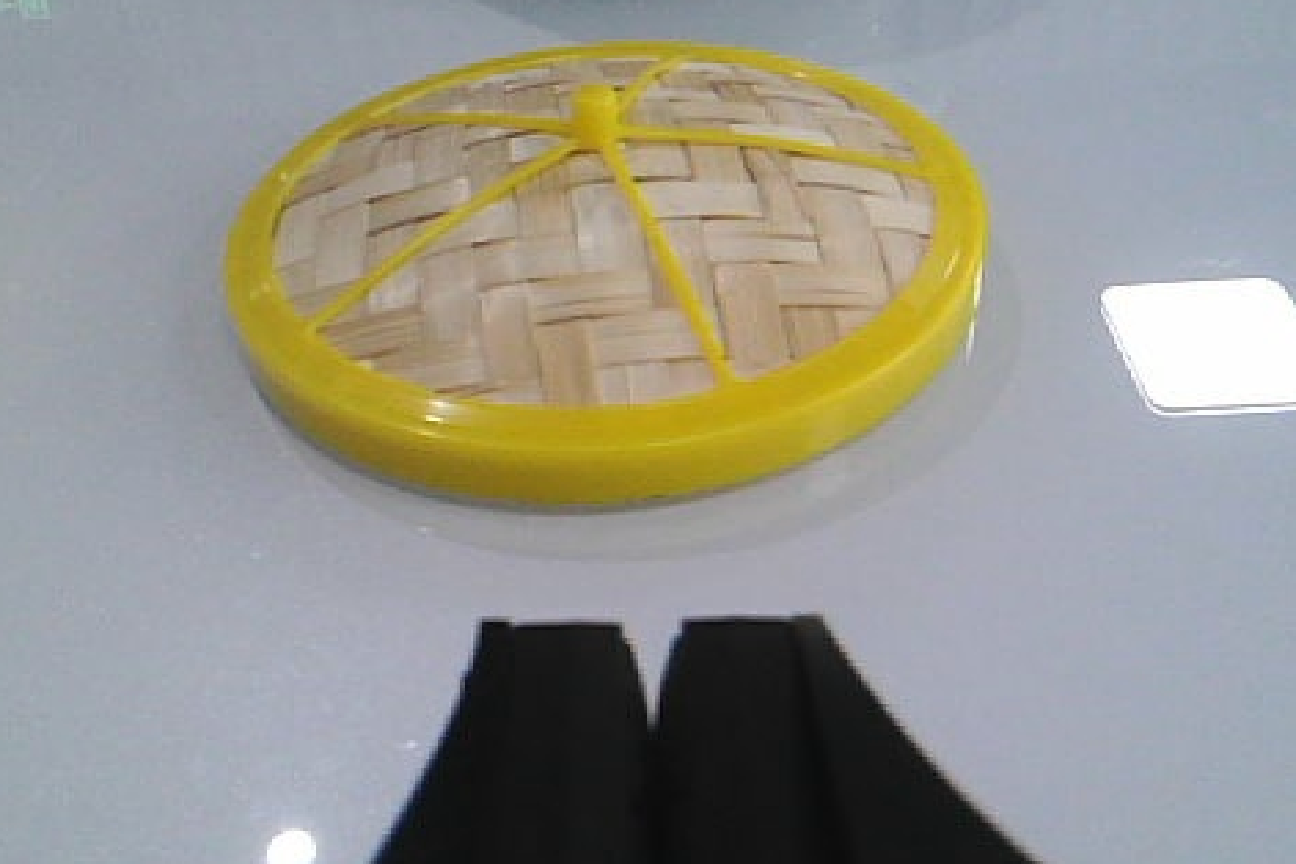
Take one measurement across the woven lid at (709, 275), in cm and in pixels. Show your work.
True size ≈ 21.0 cm
Endpoints: (227, 275), (983, 275)
Size in the image = 983 − 227 = 756 px
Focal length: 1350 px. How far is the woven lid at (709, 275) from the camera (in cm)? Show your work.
Distance = focal length × true size ÷ size in the image = 1350 × 21.0 ÷ 756 = 37.5 cm
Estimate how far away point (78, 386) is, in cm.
37.8
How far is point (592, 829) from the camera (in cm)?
8.3
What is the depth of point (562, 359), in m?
0.34
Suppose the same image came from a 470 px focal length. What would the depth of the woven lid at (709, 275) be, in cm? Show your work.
Distance = focal length × true size ÷ size in the image = 470 × 21.0 ÷ 756 = 13.1 cm
